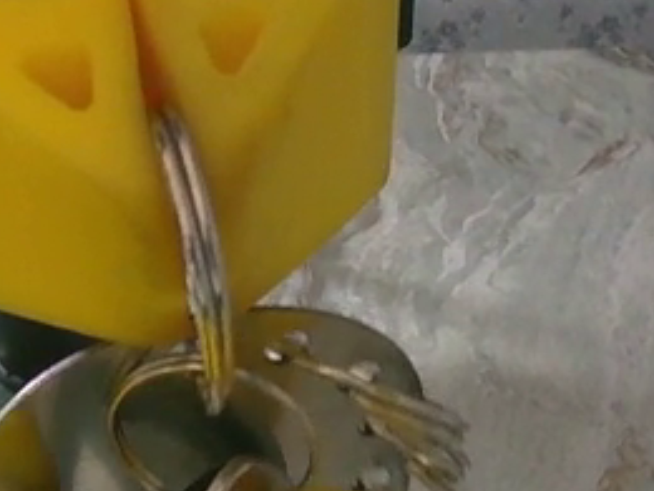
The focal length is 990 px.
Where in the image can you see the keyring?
(194,232)

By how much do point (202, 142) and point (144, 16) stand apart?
0.46 inches

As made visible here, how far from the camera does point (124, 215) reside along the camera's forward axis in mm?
67

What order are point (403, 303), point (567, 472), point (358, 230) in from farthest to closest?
point (358, 230) > point (403, 303) > point (567, 472)

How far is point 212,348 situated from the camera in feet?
0.24

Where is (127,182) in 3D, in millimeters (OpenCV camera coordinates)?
(-14, -4, 66)

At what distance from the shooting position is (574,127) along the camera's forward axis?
0.63 metres

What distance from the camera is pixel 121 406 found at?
9.7 cm

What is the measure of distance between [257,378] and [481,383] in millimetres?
402

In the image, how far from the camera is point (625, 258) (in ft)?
1.80

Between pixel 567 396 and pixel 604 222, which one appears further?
pixel 604 222

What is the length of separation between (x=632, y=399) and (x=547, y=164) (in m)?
0.17

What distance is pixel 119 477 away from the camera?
0.10m

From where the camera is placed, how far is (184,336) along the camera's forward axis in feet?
0.24

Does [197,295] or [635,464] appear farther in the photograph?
[635,464]

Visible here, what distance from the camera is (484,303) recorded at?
1.711ft

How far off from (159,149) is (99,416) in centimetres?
3.9

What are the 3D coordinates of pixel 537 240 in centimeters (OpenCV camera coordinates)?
(11.1, -0.4, 55.5)
